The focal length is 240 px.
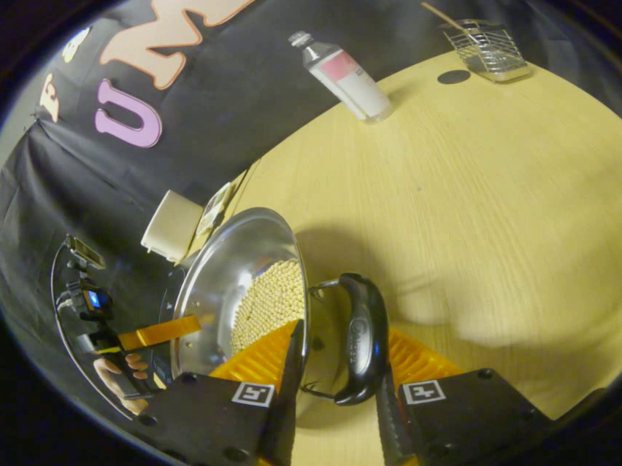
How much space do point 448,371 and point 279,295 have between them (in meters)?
0.196

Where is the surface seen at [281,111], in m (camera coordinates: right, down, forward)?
(-0.076, -0.319, 0.478)

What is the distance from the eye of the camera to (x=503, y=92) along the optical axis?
6.14 inches

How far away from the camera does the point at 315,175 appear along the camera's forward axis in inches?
13.87

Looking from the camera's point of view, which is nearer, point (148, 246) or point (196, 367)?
point (196, 367)

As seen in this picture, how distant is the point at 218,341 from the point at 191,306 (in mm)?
66

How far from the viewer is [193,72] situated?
359mm

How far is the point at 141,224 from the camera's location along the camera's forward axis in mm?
861

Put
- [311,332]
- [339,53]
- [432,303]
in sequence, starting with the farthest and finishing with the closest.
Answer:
1. [339,53]
2. [432,303]
3. [311,332]

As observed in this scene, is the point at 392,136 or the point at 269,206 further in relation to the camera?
the point at 269,206

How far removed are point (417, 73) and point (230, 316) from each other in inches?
21.59

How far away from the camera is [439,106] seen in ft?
0.749

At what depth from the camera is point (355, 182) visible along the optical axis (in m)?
0.273

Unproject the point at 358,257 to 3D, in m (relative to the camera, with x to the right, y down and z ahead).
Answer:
(0.044, 0.027, 0.215)

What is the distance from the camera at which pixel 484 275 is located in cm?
12.5

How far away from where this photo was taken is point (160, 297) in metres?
0.838

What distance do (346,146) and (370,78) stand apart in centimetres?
12.6

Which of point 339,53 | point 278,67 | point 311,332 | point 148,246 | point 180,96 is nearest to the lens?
point 311,332

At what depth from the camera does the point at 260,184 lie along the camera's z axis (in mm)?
506

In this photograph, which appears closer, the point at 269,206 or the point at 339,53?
the point at 339,53

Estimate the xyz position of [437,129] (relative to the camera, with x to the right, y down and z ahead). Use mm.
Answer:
(141, -135, 214)

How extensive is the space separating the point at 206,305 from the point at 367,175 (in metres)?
0.289

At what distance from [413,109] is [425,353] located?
12.73 inches
